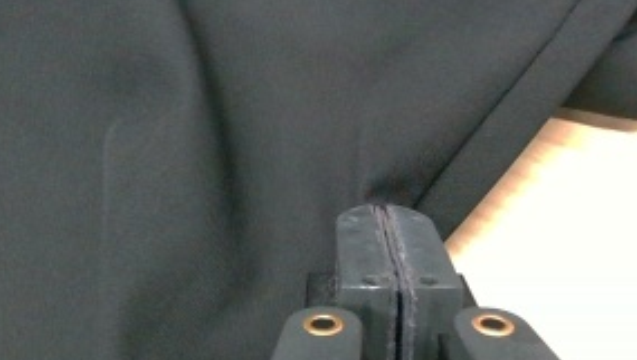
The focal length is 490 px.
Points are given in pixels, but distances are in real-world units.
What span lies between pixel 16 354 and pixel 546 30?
165 mm

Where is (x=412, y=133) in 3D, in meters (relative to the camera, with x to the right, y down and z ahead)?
(0.024, -0.012, 0.124)

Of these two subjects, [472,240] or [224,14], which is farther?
[224,14]

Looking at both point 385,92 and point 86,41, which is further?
point 86,41

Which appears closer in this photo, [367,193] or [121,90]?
[367,193]

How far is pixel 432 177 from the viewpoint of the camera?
12.0cm

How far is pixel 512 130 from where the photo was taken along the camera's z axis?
4.72 inches

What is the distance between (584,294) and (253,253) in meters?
0.084

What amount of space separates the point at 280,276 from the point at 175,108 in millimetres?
77

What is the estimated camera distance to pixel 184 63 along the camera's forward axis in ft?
0.570

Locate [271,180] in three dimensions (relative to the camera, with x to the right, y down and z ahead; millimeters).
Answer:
(-13, 0, 143)

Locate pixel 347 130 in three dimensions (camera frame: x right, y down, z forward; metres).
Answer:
(0.009, -0.014, 0.143)

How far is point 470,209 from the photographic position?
4.57 inches

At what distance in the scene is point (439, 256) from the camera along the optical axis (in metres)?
0.084

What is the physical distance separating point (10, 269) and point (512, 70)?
0.522ft

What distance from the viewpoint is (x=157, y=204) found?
0.141 m

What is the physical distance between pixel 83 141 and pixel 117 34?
0.045 meters

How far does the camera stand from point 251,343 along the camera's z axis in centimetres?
11.0

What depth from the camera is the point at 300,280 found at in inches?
4.71

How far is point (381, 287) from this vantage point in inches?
3.01

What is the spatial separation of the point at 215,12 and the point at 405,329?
14.6 cm
